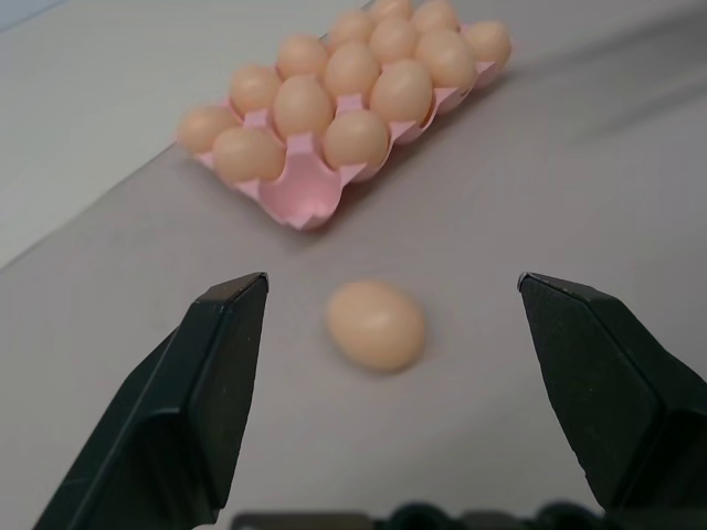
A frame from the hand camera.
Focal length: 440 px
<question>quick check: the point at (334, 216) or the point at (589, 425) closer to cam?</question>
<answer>the point at (589, 425)</answer>
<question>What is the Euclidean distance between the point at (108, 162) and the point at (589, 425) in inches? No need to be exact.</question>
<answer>approx. 14 in</answer>
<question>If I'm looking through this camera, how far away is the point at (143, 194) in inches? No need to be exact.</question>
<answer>approx. 12 in</answer>
